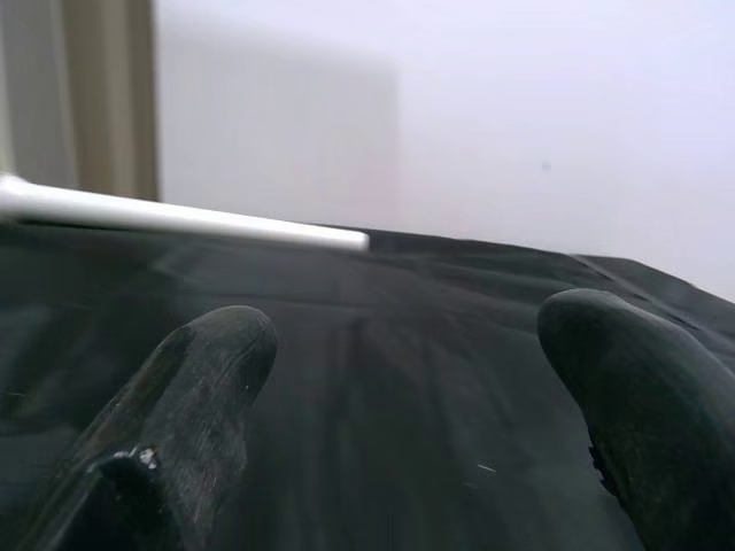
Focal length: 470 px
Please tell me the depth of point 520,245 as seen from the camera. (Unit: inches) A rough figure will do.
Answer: 26
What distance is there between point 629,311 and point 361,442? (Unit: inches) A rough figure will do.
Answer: 6
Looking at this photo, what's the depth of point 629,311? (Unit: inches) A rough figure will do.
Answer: 3
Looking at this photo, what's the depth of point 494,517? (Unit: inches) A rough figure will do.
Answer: 7
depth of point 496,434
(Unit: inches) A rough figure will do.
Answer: 9
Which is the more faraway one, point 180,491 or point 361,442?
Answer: point 361,442
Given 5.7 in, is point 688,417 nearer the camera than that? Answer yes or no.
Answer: yes
